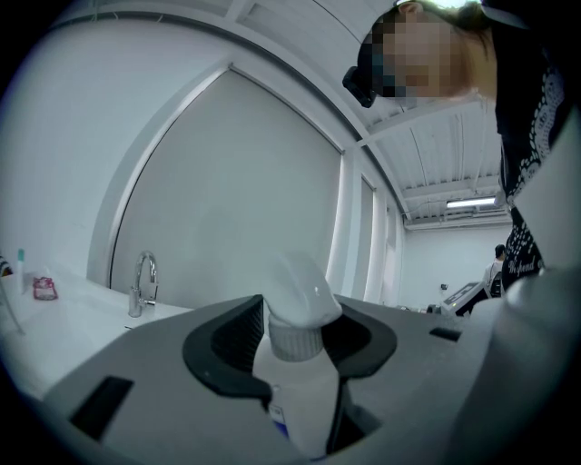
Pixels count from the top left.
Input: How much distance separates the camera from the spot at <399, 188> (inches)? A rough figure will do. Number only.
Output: 86
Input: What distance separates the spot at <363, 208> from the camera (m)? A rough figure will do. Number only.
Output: 1.82
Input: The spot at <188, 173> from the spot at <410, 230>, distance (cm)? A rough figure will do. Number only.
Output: 454
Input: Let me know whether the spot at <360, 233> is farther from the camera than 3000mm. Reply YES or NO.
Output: NO
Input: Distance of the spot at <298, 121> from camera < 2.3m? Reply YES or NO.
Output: YES
